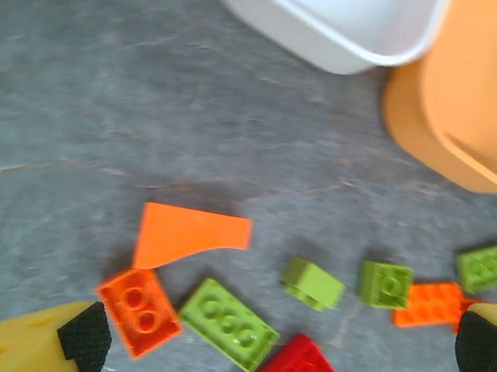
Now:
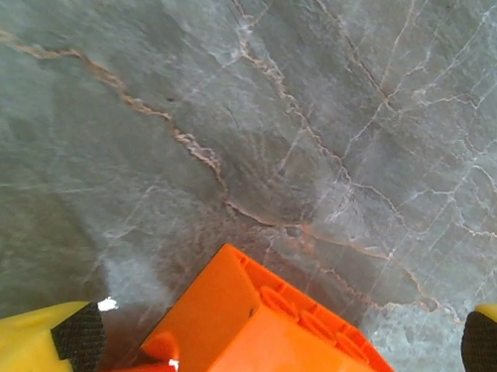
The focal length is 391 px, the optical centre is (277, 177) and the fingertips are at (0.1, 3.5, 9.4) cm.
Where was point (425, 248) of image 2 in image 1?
[247, 166]
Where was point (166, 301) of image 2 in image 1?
[134, 236]
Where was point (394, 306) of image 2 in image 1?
[250, 199]
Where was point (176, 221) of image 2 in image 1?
[121, 201]
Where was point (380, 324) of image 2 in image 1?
[248, 211]
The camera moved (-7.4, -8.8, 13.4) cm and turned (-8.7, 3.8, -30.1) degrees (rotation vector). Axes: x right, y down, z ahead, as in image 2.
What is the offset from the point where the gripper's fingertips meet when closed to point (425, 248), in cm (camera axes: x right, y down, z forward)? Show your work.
Same point in image 1: (247, 166)
Lens distortion: small
Without the rotation = (247, 166) rotated by (8.7, -3.8, 30.1) degrees = (246, 88)
Disparity in x = 246 − 425 = -179 px
Pixels from centre = 246 − 277 = -31 px
Depth = (focal length × move right − pixels from centre × move ahead) / disparity = (391 × (-7.4) − (-31) × 13.4) / (-179) = (-2893.4 − (-415.4)) / (-179) = -2478 / (-179) = 13.8 cm
Right of the camera = (x − centre x) × depth / focal length = (425 − 277) × 13.8 / 391 = 5.2 cm
Down from the camera = (y − centre y) × depth / focal length = (248 − 177) × 13.8 / 391 = 2.5 cm
Offset = (right, down, depth) − fingertips = (5.2, 2.5, 13.8) − (0.1, 3.5, 9.4) = (5.1, -1.0, 4.4) cm
Between the fingers? no
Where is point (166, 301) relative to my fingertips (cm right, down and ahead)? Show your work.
Same point in image 1: (134, 236)
Lens distortion: small
Without the rotation = (134, 236) rotated by (8.7, -3.8, 30.1) degrees = (109, 91)
Disparity in y = 91 − 301 = -210 px
Pixels from centre = 91 − 177 = -86 px
Depth = (focal length × move down − pixels from centre × move ahead) / disparity = (391 × (-8.8) − (-86) × 13.4) / (-210) = (-3440.8 − (-1152.4)) / (-210) = -2288.4 / (-210) = 10.9 cm
Right of the camera = (x − centre x) × depth / focal length = (166 − 277) × 10.9 / 391 = -3.1 cm
Down from the camera = (y − centre y) × depth / focal length = (301 − 177) × 10.9 / 391 = 3.5 cm
Offset = (right, down, depth) − fingertips = (-3.1, 3.5, 10.9) − (0.1, 3.5, 9.4) = (-3.2, 0.0, 1.5) cm
Between the fingers? maybe
